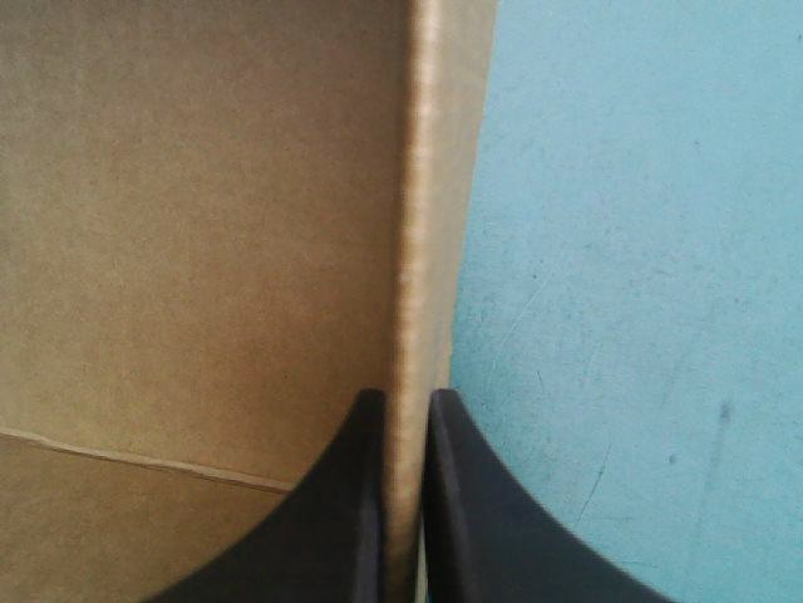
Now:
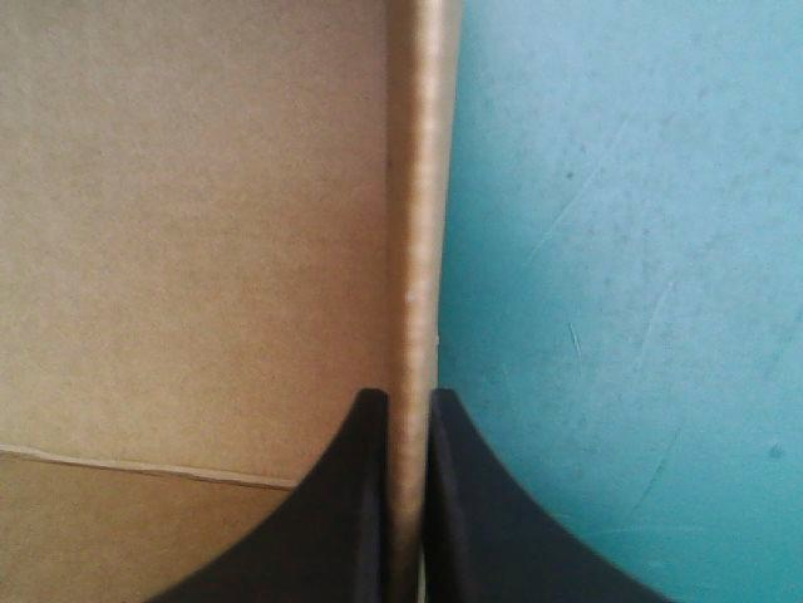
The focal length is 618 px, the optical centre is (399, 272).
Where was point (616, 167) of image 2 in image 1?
[562, 273]
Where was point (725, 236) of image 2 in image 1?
[629, 317]
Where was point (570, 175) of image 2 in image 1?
[534, 276]
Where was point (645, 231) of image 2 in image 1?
[581, 312]
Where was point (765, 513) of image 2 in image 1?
[672, 504]
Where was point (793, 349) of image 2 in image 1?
[676, 389]
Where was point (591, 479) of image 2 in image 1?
[556, 481]
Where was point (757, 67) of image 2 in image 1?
[637, 219]
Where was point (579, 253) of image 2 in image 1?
[541, 324]
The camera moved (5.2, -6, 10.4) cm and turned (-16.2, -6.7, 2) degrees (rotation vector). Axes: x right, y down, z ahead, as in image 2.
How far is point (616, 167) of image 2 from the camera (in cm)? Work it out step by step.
Same point in image 1: (562, 273)
Lens distortion: small
Corrected for the turn = (562, 273) rotated by (16.2, 6.7, -2) degrees = (648, 82)
Disparity in y = 82 - 167 = -85 px
Pixels from centre = 82 - 272 = -190 px
Depth = (focal length * move down - pixels from centre * move ahead) / disparity = (618 * (-6) - (-190) * 10.4) / (-85) = (-3708 - (-1976)) / (-85) = -1732 / (-85) = 20.4 cm
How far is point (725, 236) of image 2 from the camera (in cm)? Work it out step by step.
Same point in image 1: (629, 317)
Lens distortion: small
Corrected for the turn = (629, 317) rotated by (16.2, 6.7, -2) degrees = (721, 128)
Disparity in y = 128 - 236 = -108 px
Pixels from centre = 128 - 272 = -144 px
Depth = (focal length * move down - pixels from centre * move ahead) / disparity = (618 * (-6) - (-144) * 10.4) / (-108) = (-3708 - (-1497.6)) / (-108) = -2210.4 / (-108) = 20.5 cm
